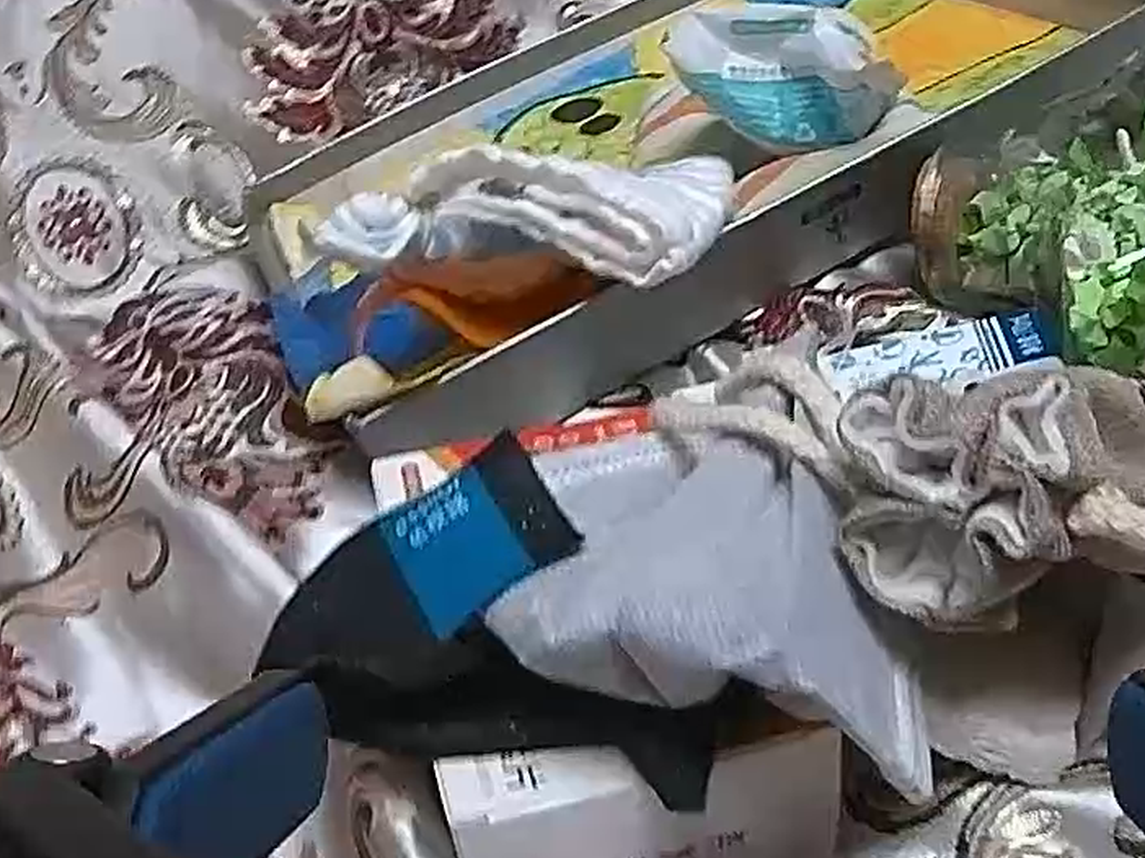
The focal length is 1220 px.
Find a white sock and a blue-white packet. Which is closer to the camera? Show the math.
White sock: pixel (542, 229), depth ≈ 35.1 cm
Blue-white packet: pixel (786, 74), depth ≈ 42.2 cm
Comparison: 35.1 < 42.2
Closer to the camera: white sock
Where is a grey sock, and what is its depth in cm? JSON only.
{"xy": [705, 588], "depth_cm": 19.1}
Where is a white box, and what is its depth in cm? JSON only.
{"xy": [640, 824], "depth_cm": 21.5}
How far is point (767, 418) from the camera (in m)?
0.214
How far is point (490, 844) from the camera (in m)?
0.207
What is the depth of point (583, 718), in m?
0.220
